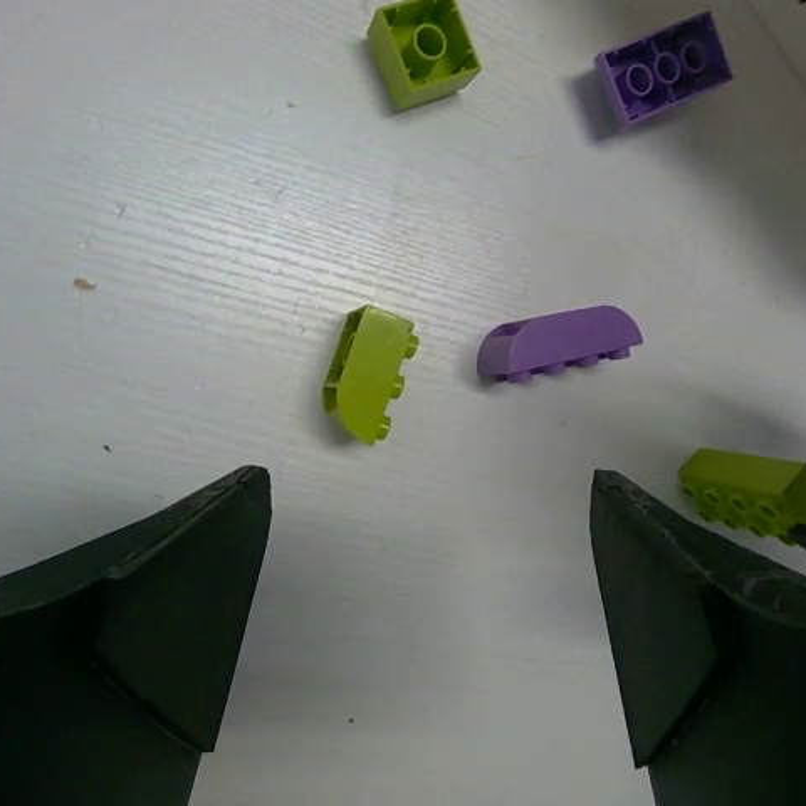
### Which way, rightward or leftward in the camera's view, must the purple curved brick near column 560, row 345 be slid to knock into the lime brick near column 370, row 373?
1. rightward
2. leftward
2.

### Which way does the purple curved brick near column 560, row 345 slide in the picture if it's pulled away from the lime brick near column 370, row 373, right or left?
1. left
2. right
2.

